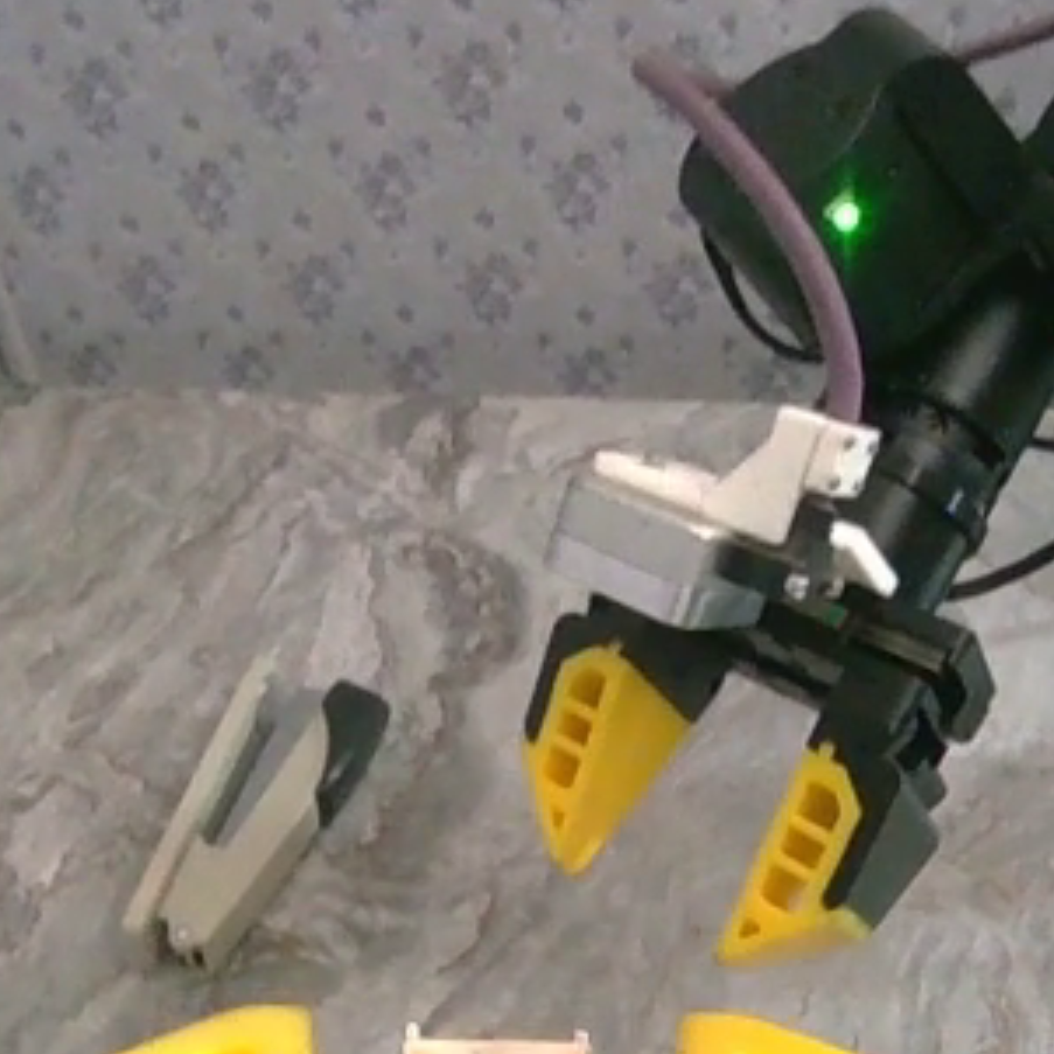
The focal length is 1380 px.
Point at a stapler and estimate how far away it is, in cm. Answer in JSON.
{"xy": [285, 758], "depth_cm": 57.8}
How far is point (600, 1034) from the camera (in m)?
0.494
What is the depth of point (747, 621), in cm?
31.6
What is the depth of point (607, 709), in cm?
36.8
